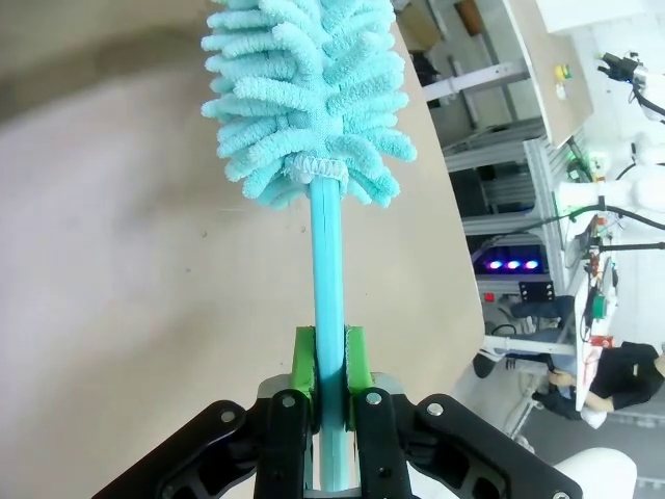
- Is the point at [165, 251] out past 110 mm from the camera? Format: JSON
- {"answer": true}
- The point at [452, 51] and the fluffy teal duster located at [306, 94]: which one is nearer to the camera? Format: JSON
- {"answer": "fluffy teal duster located at [306, 94]"}
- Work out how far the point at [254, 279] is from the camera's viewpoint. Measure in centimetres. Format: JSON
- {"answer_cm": 26.4}
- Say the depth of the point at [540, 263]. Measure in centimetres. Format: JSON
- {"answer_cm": 174.6}
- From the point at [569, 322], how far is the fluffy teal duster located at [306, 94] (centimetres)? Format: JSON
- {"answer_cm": 153.2}
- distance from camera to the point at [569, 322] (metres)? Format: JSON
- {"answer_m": 1.275}
